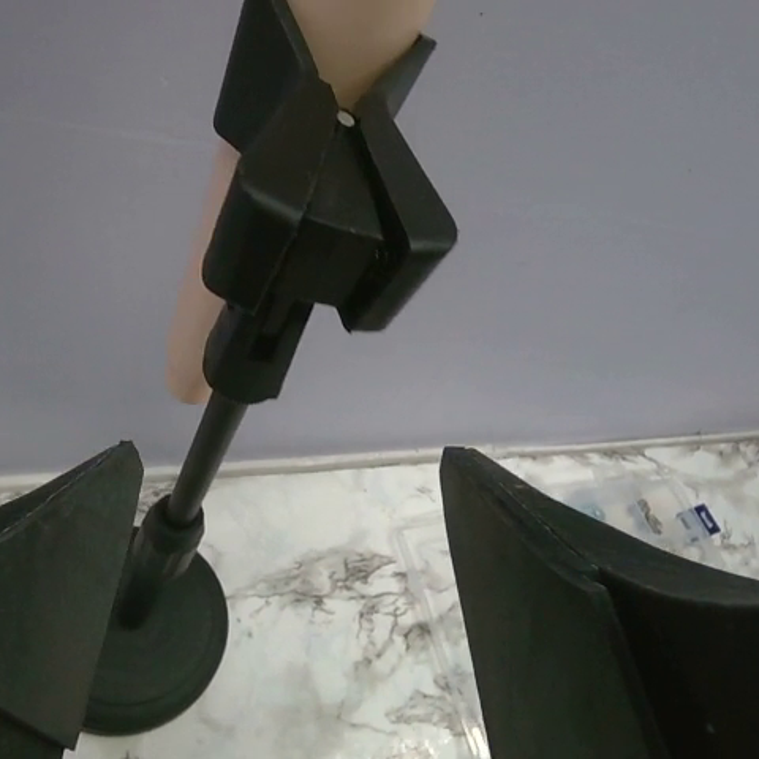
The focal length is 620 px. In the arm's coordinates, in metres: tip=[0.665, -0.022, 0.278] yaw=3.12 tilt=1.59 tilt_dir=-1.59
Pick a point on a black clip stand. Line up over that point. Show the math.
Black clip stand: at (336, 220)
Going straight down, the gripper lands at: (293, 465)
Offset right in the picture: about -0.017 m (measured parallel to the ground, though from here the point appears right of the landing spot)
Offset up in the picture: about 0.002 m
Picture right, in the arm's axes = (cos(yaw), sin(yaw)) = (cos(3.12), sin(3.12)) = (-1.000, 0.022)
Picture up, in the arm's axes = (-sin(yaw), cos(yaw)) = (-0.022, -1.000)
Move = offset right * picture right + offset up * picture up = -0.017 * (-1.000, 0.022) + 0.002 * (-0.022, -1.000) = (0.017, -0.002) m
Goal = tip + move = (0.665, -0.022) + (0.017, -0.002) = (0.682, -0.024) m
Length of the move = sqrt(0.017^2 + (-0.002)^2) = 0.017 m
Lined up already (within 0.02 m)? 0.017 < 0.02, so yes
